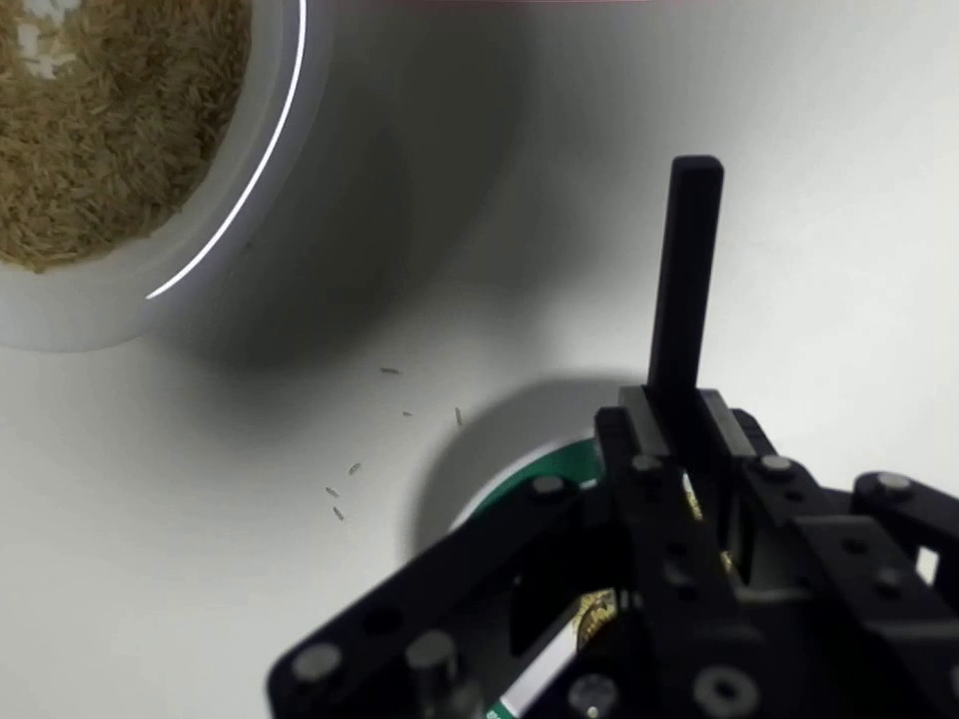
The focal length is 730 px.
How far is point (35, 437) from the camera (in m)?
0.309
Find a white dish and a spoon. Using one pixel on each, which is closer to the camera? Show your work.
White dish: pixel (60, 309), depth ≈ 26.4 cm
Spoon: pixel (686, 271), depth ≈ 15.8 cm
Compare the depths: 15.8 < 26.4
Closer to the camera: spoon
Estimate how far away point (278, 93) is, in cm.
25.7
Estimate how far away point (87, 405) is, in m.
0.305
